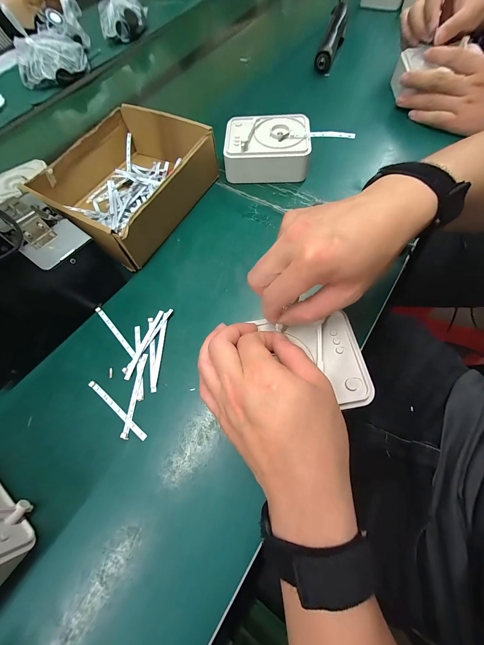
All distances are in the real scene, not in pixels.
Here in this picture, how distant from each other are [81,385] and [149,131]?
0.392 m

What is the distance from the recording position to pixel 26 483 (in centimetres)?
24.1

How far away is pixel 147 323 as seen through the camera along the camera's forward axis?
11.89 inches

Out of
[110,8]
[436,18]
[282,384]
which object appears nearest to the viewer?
[282,384]

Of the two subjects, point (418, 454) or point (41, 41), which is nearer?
point (418, 454)

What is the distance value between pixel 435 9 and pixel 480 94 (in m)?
0.165

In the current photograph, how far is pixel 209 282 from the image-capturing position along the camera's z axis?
322 mm

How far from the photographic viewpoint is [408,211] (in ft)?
0.585

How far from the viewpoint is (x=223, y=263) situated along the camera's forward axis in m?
0.332

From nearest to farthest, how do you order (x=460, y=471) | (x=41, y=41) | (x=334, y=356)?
1. (x=334, y=356)
2. (x=460, y=471)
3. (x=41, y=41)

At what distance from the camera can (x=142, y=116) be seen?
37.8 cm

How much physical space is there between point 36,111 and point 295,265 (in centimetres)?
80.6

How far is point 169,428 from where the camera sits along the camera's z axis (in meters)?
0.256

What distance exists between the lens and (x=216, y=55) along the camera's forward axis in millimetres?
611

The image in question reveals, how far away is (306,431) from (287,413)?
0.016 metres

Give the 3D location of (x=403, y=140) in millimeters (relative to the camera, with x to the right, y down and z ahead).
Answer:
(272, -307, 422)

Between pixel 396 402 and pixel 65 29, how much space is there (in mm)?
1130

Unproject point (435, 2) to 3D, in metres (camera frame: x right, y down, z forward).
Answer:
(0.300, -0.497, 0.388)

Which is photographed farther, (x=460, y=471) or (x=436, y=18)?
(x=436, y=18)

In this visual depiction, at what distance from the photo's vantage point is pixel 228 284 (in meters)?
0.320

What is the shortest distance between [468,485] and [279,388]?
0.295m

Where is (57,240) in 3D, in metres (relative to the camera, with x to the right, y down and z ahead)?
(-0.192, -0.085, 0.260)

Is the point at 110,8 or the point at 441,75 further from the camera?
the point at 110,8
